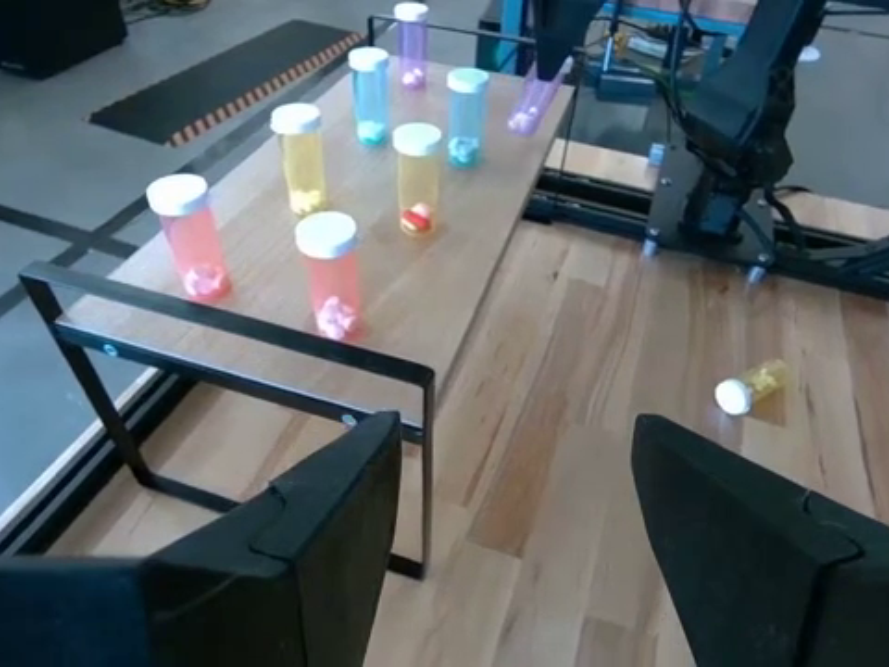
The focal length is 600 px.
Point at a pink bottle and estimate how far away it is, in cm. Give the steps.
Position in the image: (176, 193)
Endpoints: (168, 243), (215, 232)
Apparent size = √((215 - 168)² + (243 - 232)²) = 48 px
Actual size ≈ 2.2 cm
Distance = focal length × actual size / apparent size = 600 × 2.2 / 48 = 27.5 cm
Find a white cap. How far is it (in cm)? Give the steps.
Position in the image: (325, 232)
Endpoints: (295, 235), (356, 235)
Apparent size = 356 - 295 = 61 px
Actual size ≈ 2.6 cm
Distance = focal length × actual size / apparent size = 600 × 2.6 / 61 = 25.6 cm
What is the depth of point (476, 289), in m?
0.33
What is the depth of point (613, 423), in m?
0.46
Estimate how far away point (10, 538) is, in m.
0.35
